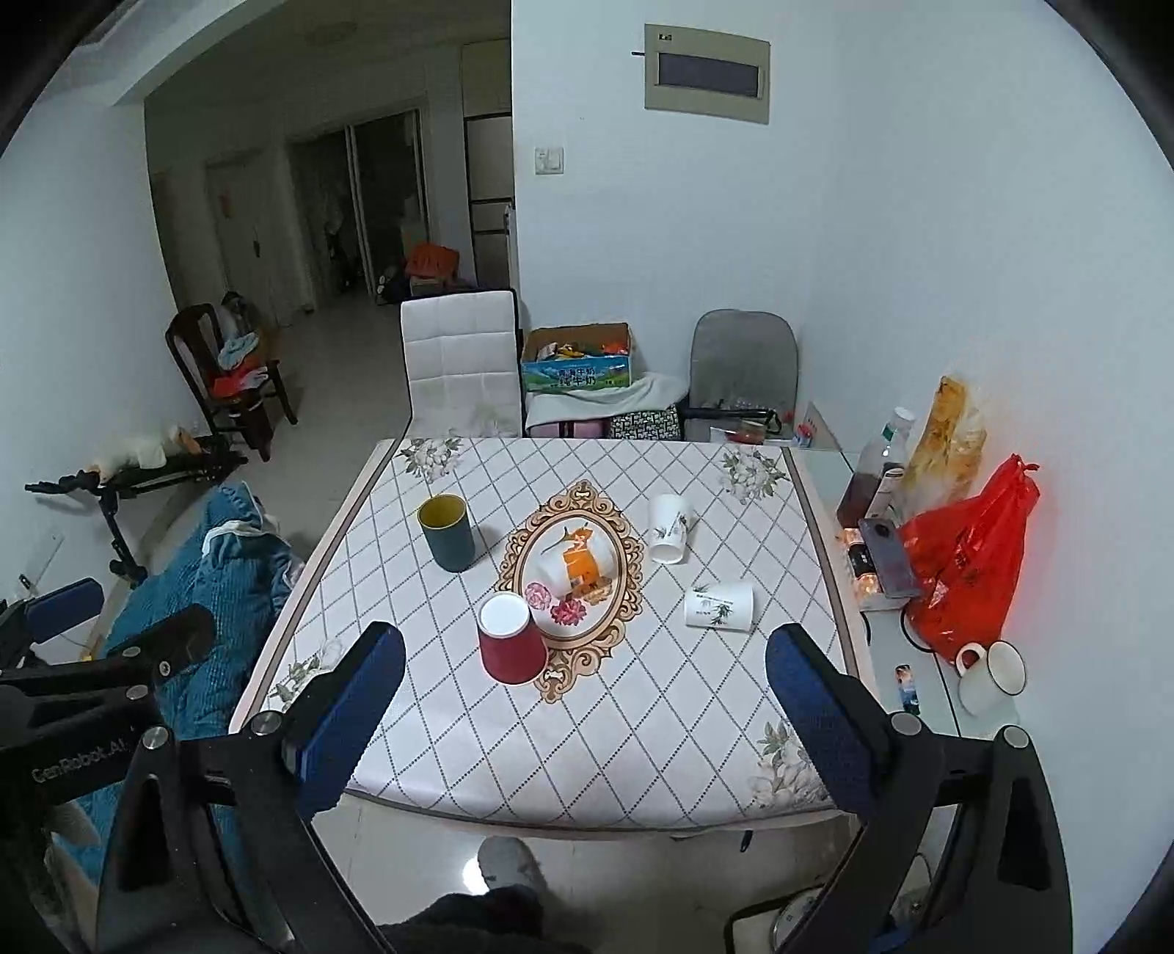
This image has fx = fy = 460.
To find the red bag at (x=963, y=548) in a copy of this photo flipped top-to-bottom, should you look on the right or left?
Answer:
right
If this photo were rotated 360 degrees, which side would the red bag at (x=963, y=548) be on, right or left?
Answer:
right
